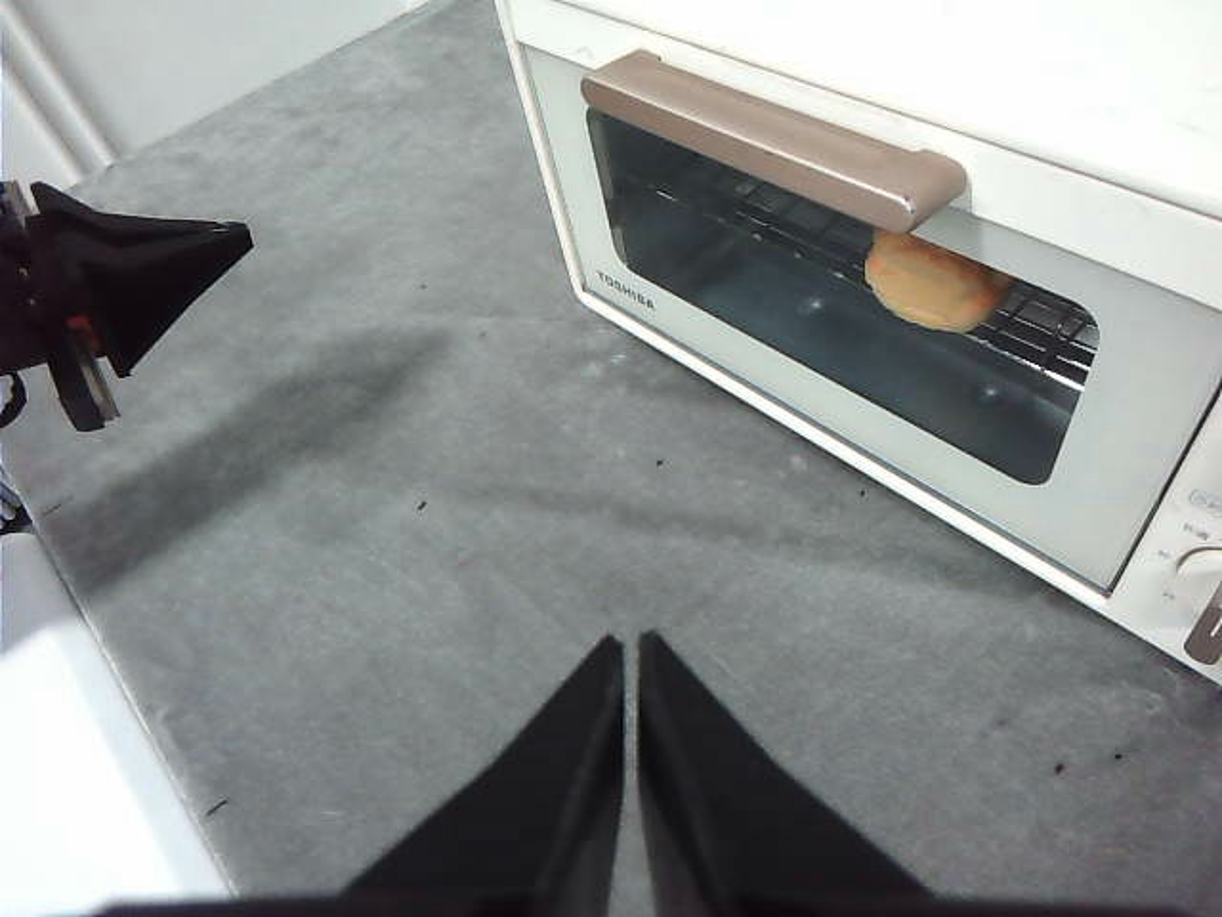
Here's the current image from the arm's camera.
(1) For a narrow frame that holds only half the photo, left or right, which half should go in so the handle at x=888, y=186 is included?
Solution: right
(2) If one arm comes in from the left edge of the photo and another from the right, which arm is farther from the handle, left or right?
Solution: left
